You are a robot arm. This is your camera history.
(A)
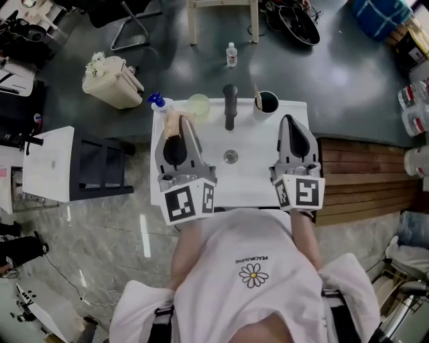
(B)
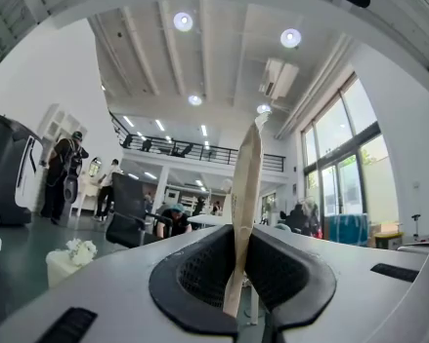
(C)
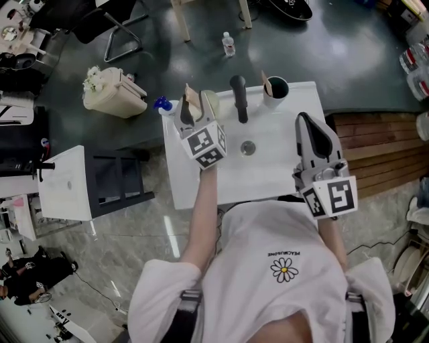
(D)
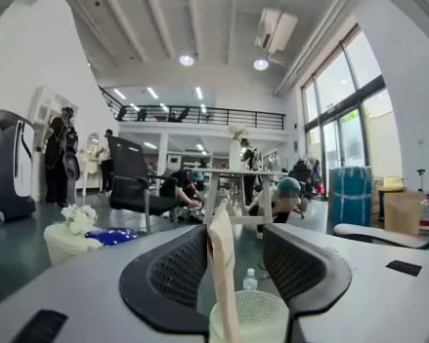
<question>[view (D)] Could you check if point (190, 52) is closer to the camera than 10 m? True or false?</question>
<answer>True.</answer>
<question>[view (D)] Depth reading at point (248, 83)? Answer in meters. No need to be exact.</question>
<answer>Approximately 5.7 m.</answer>
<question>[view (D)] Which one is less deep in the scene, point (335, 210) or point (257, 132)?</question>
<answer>Point (335, 210) is nearer the lens.</answer>
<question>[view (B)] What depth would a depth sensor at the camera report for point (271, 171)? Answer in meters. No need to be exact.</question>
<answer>Somewhere near 5.9 m.</answer>
